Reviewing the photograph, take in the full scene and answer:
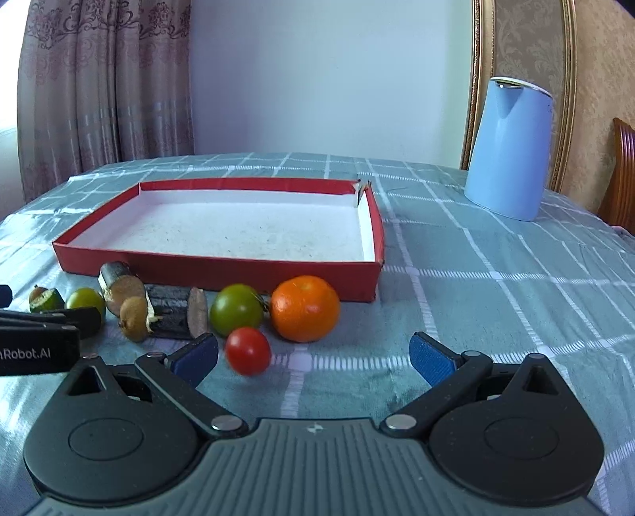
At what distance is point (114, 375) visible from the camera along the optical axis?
0.071 m

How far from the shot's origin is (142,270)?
0.213m

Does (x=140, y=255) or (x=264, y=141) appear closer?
(x=140, y=255)

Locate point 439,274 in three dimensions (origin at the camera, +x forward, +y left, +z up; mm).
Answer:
(256, -115, -8)

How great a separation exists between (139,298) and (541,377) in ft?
0.709

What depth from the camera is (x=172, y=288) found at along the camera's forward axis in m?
0.173

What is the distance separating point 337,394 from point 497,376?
9.1cm

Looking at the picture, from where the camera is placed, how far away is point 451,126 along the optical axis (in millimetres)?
938

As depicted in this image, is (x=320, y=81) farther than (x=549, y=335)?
Yes

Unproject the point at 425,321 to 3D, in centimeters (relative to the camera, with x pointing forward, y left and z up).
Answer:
(20.3, -8.0, -4.1)

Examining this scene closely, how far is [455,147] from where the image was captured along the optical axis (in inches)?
38.14

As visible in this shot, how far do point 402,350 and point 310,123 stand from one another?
113.4 centimetres

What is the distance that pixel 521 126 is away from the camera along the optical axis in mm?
342

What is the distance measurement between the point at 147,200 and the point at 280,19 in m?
1.062

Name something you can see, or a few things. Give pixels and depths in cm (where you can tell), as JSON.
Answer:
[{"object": "red tomato", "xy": [248, 351], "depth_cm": 15.1}, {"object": "orange", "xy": [304, 309], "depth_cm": 17.3}, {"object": "wooden chair", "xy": [621, 175]}, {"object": "checked green tablecloth", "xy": [496, 278], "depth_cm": 25.2}, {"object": "light blue kettle", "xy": [510, 153], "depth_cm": 37.3}]

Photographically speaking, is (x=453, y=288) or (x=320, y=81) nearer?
(x=453, y=288)

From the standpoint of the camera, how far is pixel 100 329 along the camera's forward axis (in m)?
0.175

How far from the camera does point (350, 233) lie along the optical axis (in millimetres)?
312
